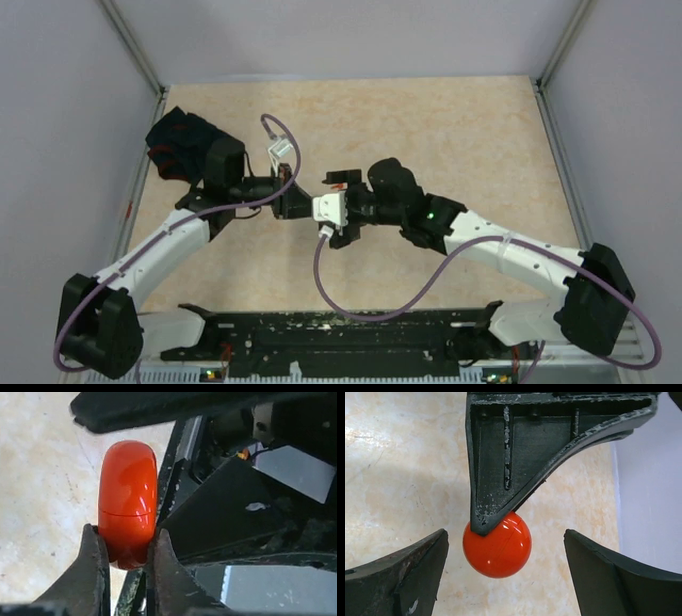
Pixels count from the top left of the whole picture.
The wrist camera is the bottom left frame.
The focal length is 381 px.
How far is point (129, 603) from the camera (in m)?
0.39
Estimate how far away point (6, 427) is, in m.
0.34
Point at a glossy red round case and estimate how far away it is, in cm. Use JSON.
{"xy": [127, 498], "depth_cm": 12.3}
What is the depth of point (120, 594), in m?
0.39
